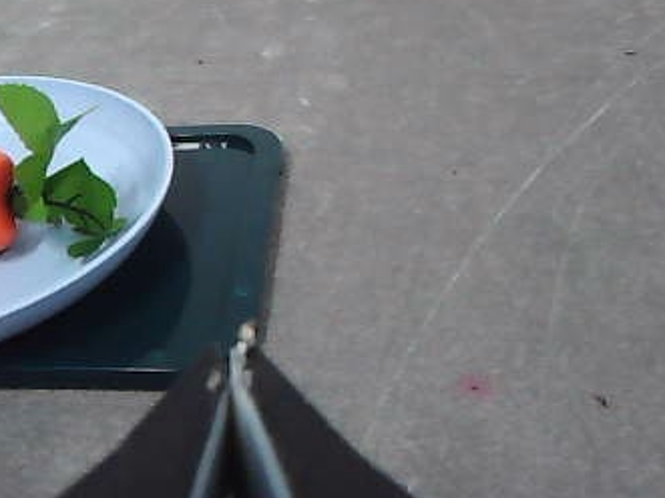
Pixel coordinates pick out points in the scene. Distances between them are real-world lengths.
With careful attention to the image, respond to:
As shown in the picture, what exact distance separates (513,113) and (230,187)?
145mm

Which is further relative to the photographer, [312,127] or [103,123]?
[312,127]

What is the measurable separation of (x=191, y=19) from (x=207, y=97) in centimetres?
10.8

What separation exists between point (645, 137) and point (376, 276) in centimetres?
15.5

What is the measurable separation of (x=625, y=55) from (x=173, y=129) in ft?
0.785

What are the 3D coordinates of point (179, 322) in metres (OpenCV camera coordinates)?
(-0.054, 0.026, 0.319)

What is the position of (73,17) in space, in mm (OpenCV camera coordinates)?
(-166, -149, 561)

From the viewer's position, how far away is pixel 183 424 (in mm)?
102

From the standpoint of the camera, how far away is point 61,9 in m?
0.574

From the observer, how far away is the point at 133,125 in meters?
0.385

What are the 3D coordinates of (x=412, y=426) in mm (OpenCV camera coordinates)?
(24, 54, 286)

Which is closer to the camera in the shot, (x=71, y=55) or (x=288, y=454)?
(x=288, y=454)

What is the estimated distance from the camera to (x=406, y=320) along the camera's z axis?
324mm

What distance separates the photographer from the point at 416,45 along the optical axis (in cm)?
50.7

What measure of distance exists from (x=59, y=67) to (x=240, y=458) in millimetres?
435

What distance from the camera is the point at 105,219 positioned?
12.98 inches

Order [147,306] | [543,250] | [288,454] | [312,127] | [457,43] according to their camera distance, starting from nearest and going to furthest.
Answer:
[288,454]
[147,306]
[543,250]
[312,127]
[457,43]

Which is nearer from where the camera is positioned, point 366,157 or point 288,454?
point 288,454

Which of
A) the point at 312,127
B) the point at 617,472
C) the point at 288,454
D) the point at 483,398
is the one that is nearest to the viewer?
the point at 288,454

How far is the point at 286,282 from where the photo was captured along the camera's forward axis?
34.2 centimetres

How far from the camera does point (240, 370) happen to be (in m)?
0.119

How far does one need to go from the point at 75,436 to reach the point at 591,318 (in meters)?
0.177

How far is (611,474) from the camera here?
272 mm
